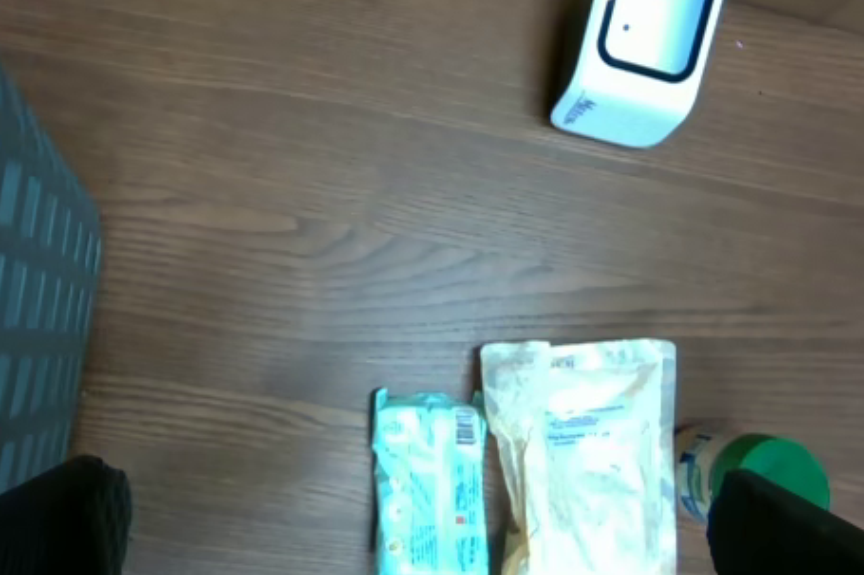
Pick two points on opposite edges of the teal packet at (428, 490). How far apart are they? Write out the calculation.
Real size ≈ 6.7 cm
Edges: (376, 490), (481, 490)
Size in pixels = 481 − 376 = 105 px
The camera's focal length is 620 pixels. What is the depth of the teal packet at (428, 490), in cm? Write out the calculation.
Distance = focal length × real size / size in pixels = 620 × 6.7 / 105 = 39.6 cm
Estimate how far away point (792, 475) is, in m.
0.37
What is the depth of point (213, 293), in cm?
41.4
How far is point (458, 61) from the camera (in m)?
0.47
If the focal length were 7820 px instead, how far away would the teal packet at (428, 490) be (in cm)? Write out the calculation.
Distance = focal length × real size / size in pixels = 7820 × 6.7 / 105 = 499.0 cm
